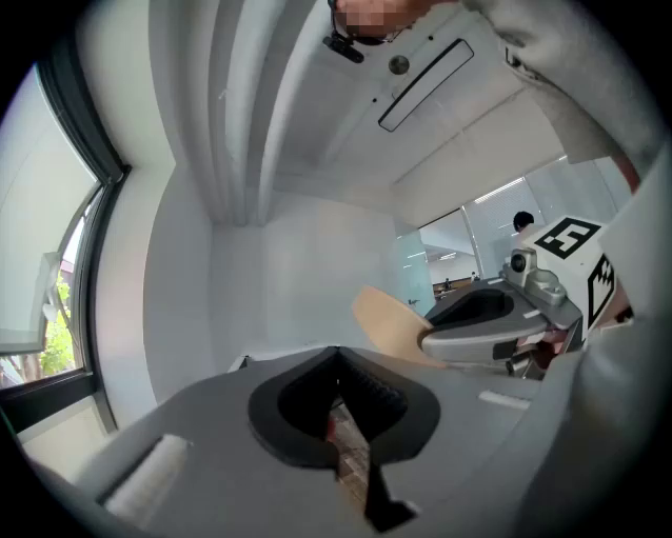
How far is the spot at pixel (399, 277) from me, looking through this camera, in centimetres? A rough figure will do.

Its depth is about 216 cm.

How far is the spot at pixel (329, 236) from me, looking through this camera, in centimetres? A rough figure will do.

Its depth is about 186 cm.

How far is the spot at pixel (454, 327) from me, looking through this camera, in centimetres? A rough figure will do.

Its depth is about 10 cm.

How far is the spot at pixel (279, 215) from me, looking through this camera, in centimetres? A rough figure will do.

Its depth is about 167 cm.

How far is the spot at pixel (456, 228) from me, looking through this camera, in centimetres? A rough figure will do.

Its depth is about 289 cm.

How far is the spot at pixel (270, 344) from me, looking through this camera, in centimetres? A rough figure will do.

Its depth is about 134 cm.

